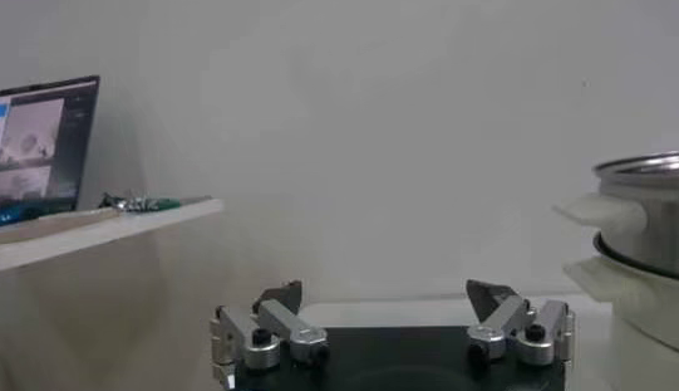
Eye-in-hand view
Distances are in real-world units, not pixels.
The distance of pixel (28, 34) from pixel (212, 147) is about 45.5 cm.
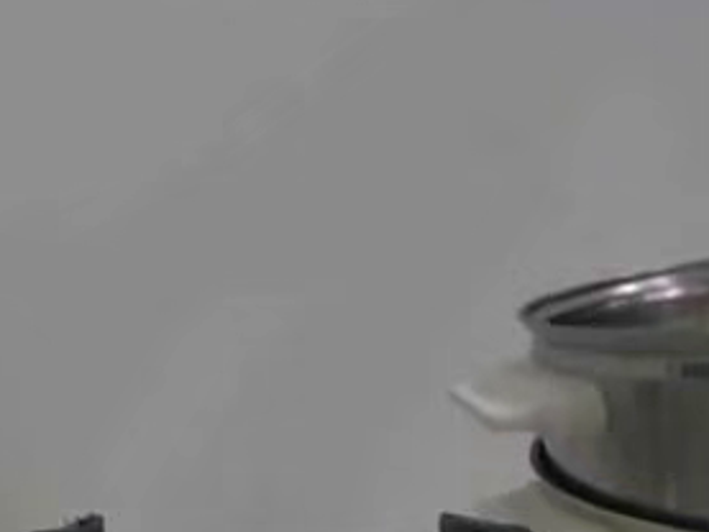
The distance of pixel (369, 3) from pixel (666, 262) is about 30.7 cm.
